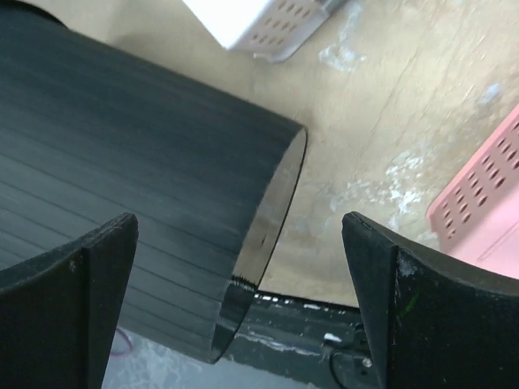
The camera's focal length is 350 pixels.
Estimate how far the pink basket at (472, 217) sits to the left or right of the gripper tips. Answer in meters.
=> Lining my fingers up with the pink basket at (472, 217) takes a sideways move of 0.15 meters right.
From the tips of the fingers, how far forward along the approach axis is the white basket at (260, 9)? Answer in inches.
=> Depth-wise, along the approach, the white basket at (260, 9) lies in front of the fingers by 6 inches.
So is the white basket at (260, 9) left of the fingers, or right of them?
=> Relative to my fingers, the white basket at (260, 9) is on my right.
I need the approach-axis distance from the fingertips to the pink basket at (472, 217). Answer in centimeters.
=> In the gripper's forward direction, the gap from the tips to the pink basket at (472, 217) measures 4 centimeters.
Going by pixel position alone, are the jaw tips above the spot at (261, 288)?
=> Yes.
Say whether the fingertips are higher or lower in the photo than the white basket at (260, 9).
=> In the photo, the fingertips appear lower than the white basket at (260, 9).
